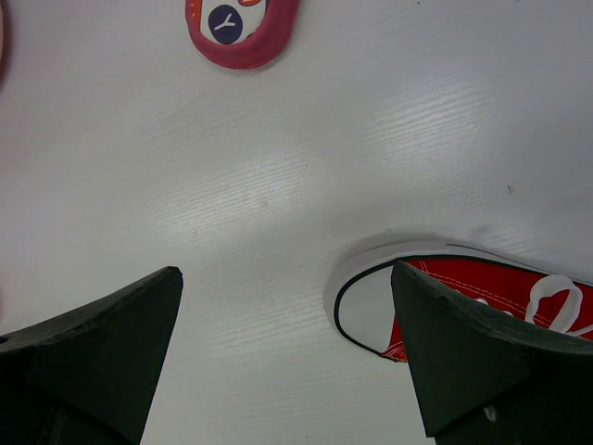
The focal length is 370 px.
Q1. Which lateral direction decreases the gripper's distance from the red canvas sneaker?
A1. Right

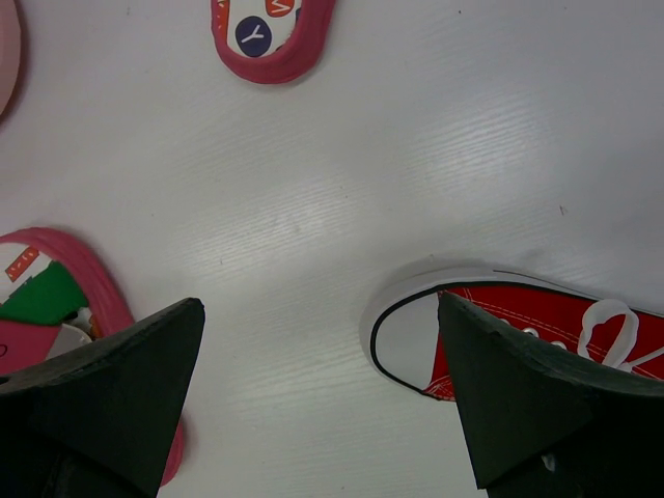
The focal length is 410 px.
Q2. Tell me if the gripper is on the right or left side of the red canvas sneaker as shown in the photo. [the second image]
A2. Left

